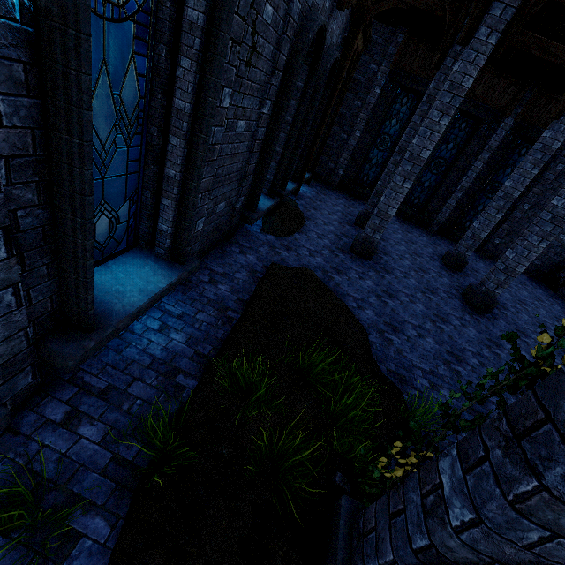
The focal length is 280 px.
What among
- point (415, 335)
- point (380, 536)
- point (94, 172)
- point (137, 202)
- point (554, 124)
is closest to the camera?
point (380, 536)

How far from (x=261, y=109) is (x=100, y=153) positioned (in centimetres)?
343

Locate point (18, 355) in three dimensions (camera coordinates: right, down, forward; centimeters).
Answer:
(-231, 63, 246)

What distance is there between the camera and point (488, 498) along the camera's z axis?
143cm

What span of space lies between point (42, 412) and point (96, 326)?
92 cm

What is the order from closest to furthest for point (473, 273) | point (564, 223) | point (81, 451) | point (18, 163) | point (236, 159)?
point (18, 163) → point (81, 451) → point (236, 159) → point (564, 223) → point (473, 273)

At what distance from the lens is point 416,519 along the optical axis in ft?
5.93

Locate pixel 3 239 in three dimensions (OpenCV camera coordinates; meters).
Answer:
(-1.90, -0.29, 1.93)

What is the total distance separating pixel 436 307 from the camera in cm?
794

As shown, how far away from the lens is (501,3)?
19.1ft

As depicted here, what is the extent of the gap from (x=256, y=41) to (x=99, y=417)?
522cm

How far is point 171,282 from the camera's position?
159 inches

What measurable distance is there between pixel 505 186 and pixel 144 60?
11.7 metres

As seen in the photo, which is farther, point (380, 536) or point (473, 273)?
point (473, 273)

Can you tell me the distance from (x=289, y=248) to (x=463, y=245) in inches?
301

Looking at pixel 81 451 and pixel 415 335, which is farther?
pixel 415 335

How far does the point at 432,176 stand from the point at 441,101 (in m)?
8.96

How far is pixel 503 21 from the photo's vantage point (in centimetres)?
593

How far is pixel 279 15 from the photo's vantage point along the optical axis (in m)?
4.38

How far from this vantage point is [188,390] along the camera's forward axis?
347 cm

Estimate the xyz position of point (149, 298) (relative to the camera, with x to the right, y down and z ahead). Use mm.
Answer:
(-1712, 210, 3641)

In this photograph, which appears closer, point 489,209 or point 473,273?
point 489,209

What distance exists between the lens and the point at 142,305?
3.53m
